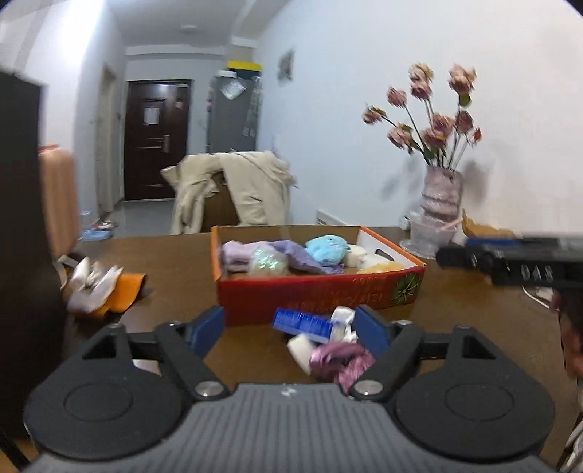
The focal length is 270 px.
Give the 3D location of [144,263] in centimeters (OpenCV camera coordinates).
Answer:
(-29.0, 4.1, 48.8)

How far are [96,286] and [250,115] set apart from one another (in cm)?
296.7

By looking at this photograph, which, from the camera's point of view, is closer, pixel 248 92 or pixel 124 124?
pixel 248 92

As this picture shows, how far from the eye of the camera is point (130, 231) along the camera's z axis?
9.130 feet

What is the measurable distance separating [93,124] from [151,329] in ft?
10.80

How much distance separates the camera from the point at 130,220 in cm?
318.2

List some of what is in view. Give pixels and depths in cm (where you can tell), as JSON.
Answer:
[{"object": "brown wooden table", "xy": [175, 262], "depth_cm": 50.5}, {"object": "round blue plush toy", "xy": [326, 247], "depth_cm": 52.4}, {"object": "orange-red cardboard box", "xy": [317, 291], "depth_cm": 35.5}, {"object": "pale lilac knitted cloth", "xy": [237, 253], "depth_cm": 47.6}, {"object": "purple metallic scrunched wrap", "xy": [343, 360], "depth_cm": 24.6}, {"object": "cream soft ball", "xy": [359, 255]}]

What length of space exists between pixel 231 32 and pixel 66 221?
3909 millimetres

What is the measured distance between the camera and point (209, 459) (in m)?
0.04

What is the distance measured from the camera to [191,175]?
3.607 feet

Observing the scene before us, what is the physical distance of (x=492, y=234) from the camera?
626 mm

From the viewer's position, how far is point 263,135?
2.77 metres

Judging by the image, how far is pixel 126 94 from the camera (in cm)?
346.0

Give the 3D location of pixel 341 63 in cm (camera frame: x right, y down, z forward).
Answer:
(30.8, -106.9, 134.2)

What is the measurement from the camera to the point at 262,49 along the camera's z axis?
8.849 feet

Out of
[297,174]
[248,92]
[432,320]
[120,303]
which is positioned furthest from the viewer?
[248,92]

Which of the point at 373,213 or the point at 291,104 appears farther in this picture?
the point at 291,104

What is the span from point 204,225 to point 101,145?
3.23m
